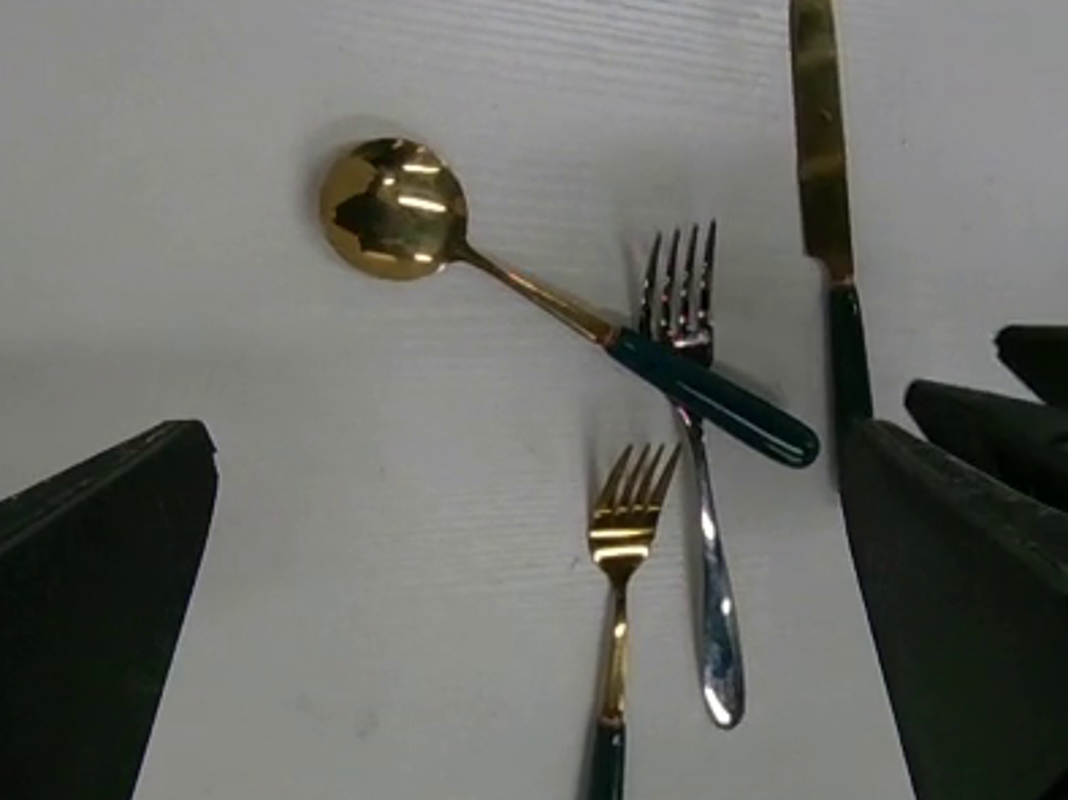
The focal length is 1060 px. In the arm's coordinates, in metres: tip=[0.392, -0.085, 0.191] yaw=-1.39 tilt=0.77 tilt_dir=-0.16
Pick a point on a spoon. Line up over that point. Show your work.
Spoon: at (391, 207)
Going straight down, the gripper lands at: (360, 284)
Gap right in the picture: about 0.007 m
Gap up in the picture: about 0.023 m
Picture right, in the arm's axes = (cos(yaw), sin(yaw)) = (cos(-1.39), sin(-1.39)) = (0.180, -0.984)
Picture up, in the arm's axes = (-sin(yaw), cos(yaw)) = (0.984, 0.180)
Move = gap right * picture right + gap up * picture up = 0.007 * (0.180, -0.984) + 0.023 * (0.984, 0.180) = (0.024, -0.003) m
Target = tip + move = (0.392, -0.085) + (0.024, -0.003) = (0.416, -0.088) m
Length of the move = sqrt(0.024^2 + (-0.003)^2) = 0.024 m
Lined up before moving (within 0.02 m)? 0.024 >= 0.02, so no
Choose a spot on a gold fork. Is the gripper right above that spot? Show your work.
Gold fork: at (613, 692)
Going straight down, the gripper lands at: (360, 284)
Gap right in the picture: about 0.081 m
Gap up in the picture: about -0.147 m
Picture right, in the arm's axes = (cos(yaw), sin(yaw)) = (cos(-1.39), sin(-1.39)) = (0.180, -0.984)
Picture up, in the arm's axes = (-sin(yaw), cos(yaw)) = (0.984, 0.180)
Move = gap right * picture right + gap up * picture up = 0.081 * (0.180, -0.984) + (-0.147) * (0.984, 0.180) = (-0.130, -0.106) m
Target = tip + move = (0.392, -0.085) + (-0.130, -0.106) = (0.262, -0.191) m
Length of the move = sqrt((-0.130)^2 + (-0.106)^2) = 0.168 m
Lined up (within 0.02 m)? 0.168 >= 0.02, so no
